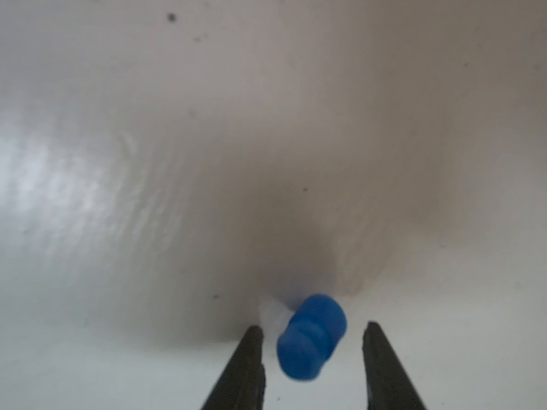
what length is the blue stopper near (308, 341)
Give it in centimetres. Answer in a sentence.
The longest measurement of the blue stopper near (308, 341) is around 2.7cm.
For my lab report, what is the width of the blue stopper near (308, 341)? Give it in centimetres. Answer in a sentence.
The estimated width of the blue stopper near (308, 341) is 1.5cm.
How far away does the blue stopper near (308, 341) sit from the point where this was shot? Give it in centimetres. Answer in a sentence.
Along the camera's viewing axis, the blue stopper near (308, 341) is 8.7cm out.
